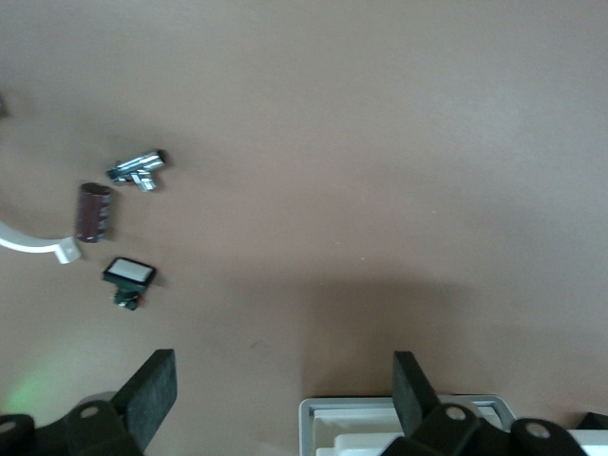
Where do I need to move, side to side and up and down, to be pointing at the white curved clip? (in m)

left: 0.323 m, up: 0.031 m

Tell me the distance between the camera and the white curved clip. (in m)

0.415 m

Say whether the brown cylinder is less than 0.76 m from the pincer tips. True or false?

true

